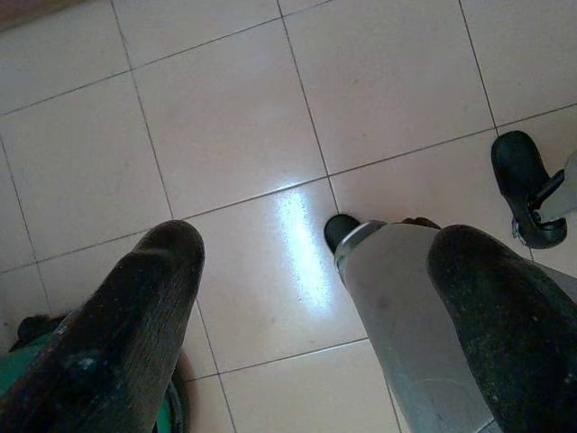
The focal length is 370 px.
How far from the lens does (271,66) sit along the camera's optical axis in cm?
62.0

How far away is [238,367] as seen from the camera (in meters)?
0.661

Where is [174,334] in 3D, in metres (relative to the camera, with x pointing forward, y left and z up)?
(0.081, 0.026, -0.027)

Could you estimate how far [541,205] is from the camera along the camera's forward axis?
21.73 inches

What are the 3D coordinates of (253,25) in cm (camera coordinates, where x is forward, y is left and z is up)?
(61.9, 6.4, 32.4)

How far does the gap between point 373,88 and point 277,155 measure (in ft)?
0.648

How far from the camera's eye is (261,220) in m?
0.638

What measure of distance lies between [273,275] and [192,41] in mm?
437

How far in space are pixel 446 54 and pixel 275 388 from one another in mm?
651

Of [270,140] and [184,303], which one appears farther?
[270,140]

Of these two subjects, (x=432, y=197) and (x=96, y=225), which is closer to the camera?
(x=432, y=197)

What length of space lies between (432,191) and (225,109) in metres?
0.383

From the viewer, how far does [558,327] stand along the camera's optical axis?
0.060 meters

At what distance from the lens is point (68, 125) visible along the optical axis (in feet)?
2.192

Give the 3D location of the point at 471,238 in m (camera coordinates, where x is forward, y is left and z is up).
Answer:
(0.090, -0.045, -0.006)

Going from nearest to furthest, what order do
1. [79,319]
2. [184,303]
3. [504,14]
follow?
1. [79,319]
2. [184,303]
3. [504,14]

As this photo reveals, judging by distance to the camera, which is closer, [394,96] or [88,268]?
[394,96]

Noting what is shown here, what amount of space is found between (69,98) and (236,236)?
1.323 ft

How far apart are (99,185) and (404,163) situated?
55.2 centimetres

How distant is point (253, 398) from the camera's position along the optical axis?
0.661m

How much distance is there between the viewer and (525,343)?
0.064 metres

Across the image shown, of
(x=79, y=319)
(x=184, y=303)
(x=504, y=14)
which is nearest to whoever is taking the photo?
(x=79, y=319)

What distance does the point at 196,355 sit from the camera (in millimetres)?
669
